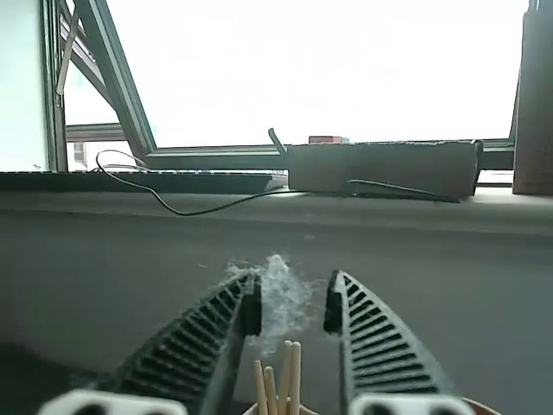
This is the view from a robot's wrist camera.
Camera distance of the spot at pixel (x=385, y=245)?
=> Relative to the camera, the spot at pixel (x=385, y=245) sits at a depth of 40.7 cm.
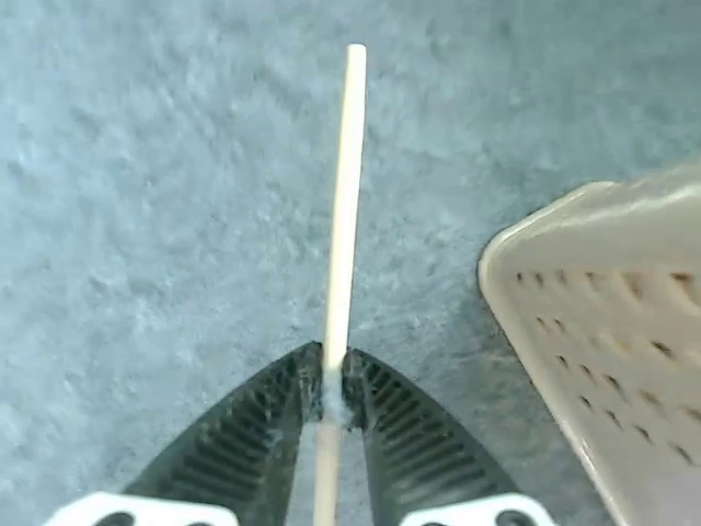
Camera distance of the spot at pixel (x=542, y=167)?
=> Relative to the camera, the spot at pixel (x=542, y=167) sits at a depth of 20.0 cm.
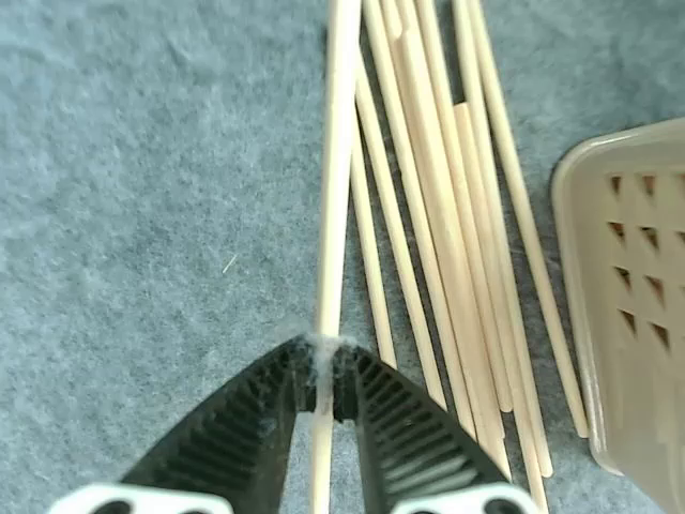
Camera distance of the grey felt table cover at (x=140, y=161)?
=> Relative to the camera, the grey felt table cover at (x=140, y=161) sits at a depth of 16.9 cm.
